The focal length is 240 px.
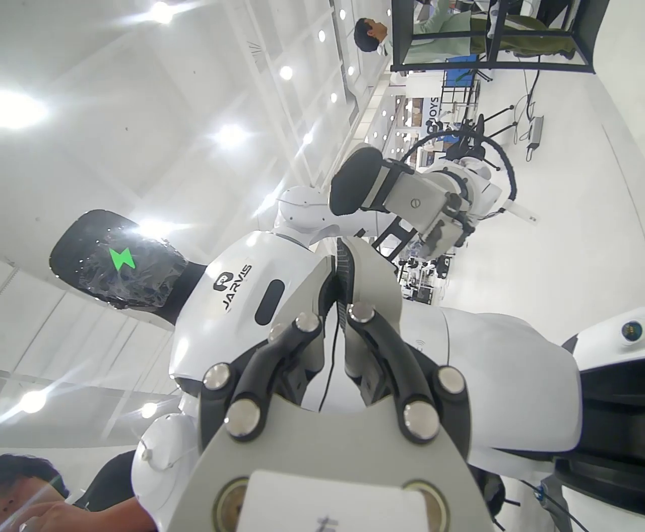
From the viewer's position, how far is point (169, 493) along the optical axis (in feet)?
0.925

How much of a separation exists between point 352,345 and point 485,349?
1.103 feet

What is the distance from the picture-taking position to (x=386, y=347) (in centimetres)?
7.8

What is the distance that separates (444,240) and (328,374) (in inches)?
9.54

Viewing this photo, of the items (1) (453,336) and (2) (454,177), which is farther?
(1) (453,336)

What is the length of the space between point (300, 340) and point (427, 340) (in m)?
0.324

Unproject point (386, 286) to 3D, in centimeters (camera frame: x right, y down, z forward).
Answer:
(2.3, 1.4, 10.2)

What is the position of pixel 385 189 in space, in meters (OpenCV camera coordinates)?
(0.050, -0.060, 0.226)

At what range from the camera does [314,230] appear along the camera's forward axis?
53.2cm

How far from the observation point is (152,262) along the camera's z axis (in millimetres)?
428

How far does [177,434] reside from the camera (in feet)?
1.056

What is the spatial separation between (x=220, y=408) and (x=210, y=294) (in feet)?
1.087

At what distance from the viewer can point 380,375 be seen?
7.7cm

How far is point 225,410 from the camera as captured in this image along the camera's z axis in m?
0.064

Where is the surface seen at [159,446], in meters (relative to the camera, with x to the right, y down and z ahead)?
(-0.248, 0.276, 0.310)

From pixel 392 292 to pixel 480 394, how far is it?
0.310 meters

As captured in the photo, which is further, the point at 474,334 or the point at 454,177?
the point at 474,334

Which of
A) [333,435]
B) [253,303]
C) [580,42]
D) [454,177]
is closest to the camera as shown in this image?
[333,435]

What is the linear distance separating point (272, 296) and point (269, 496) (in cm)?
32.0

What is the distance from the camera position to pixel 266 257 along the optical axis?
0.380 metres

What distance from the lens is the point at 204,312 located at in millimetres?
345

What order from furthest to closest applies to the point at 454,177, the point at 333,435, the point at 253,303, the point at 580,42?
the point at 580,42 → the point at 253,303 → the point at 454,177 → the point at 333,435

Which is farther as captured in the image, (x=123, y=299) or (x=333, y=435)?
(x=123, y=299)
